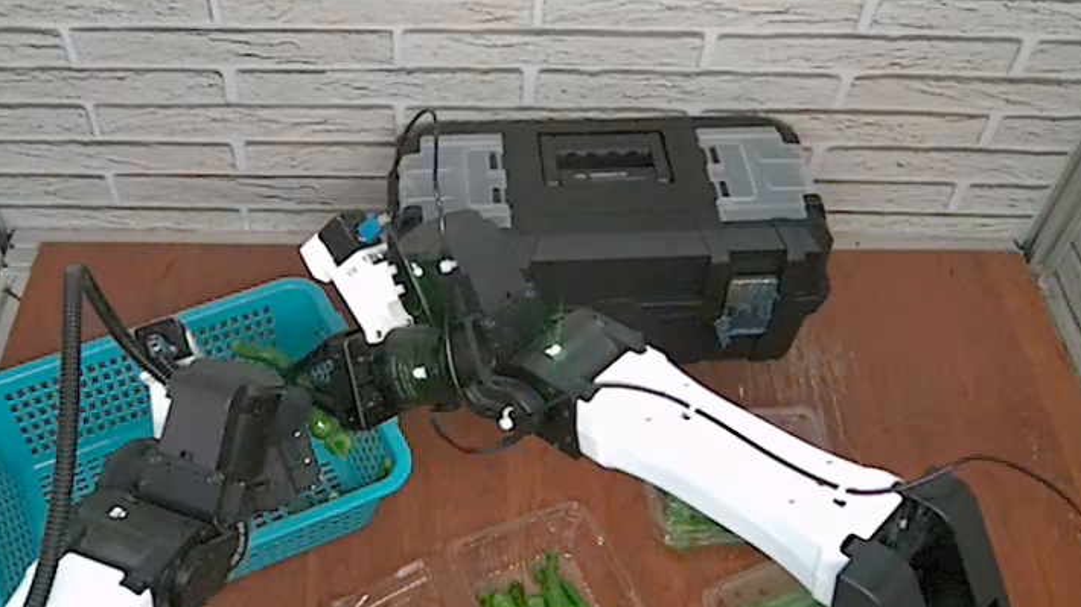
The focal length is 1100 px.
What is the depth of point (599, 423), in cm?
63.2
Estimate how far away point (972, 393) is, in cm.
111.5
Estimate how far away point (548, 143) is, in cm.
107.2
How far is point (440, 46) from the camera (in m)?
1.09
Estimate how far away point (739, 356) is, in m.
1.12
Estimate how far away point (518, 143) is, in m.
1.07
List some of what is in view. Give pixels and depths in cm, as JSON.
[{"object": "black grey toolbox", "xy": [713, 228], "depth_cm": 100.9}]
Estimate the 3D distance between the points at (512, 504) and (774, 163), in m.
0.41
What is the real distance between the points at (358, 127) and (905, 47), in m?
0.56
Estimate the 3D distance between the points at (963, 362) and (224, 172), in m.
0.80
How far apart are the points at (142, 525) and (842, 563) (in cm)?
35.9
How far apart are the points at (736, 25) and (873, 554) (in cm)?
67.5
